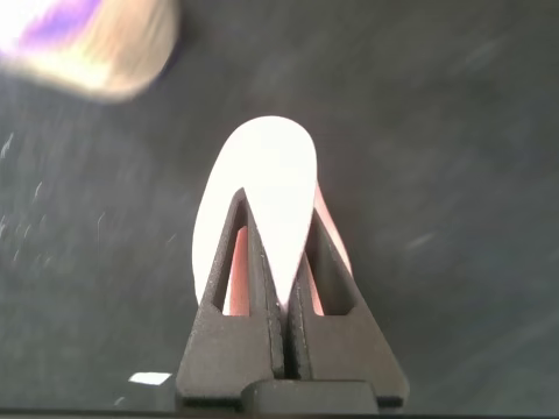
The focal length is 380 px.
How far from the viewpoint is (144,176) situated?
18.9 cm

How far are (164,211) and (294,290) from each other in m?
0.122

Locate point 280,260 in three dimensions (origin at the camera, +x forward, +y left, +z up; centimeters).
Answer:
(9.5, 0.0, -1.3)

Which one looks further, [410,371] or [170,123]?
[410,371]

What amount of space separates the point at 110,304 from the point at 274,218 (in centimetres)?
14.2

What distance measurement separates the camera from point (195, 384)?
2.51 inches

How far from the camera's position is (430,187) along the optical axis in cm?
20.6

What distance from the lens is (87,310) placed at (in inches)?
7.77

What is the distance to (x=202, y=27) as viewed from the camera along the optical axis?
180 millimetres

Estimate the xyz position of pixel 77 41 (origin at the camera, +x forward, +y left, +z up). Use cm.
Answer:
(17.4, 9.8, 8.2)

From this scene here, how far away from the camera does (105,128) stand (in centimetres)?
18.2

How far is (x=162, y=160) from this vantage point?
18.8 cm

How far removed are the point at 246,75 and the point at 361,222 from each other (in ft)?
0.315

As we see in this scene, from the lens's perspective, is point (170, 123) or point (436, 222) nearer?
point (170, 123)

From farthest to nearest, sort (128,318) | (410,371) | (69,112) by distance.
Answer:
1. (410,371)
2. (128,318)
3. (69,112)

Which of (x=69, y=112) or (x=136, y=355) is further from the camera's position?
(x=136, y=355)

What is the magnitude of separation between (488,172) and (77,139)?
0.696ft

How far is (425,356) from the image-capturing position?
0.222 metres

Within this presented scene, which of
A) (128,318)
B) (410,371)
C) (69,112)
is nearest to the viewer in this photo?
(69,112)

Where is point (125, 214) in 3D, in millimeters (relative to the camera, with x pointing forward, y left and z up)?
(191, 81, -3)

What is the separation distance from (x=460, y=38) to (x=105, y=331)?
0.784 ft

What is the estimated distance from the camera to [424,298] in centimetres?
21.6

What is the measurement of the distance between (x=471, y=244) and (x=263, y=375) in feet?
0.594
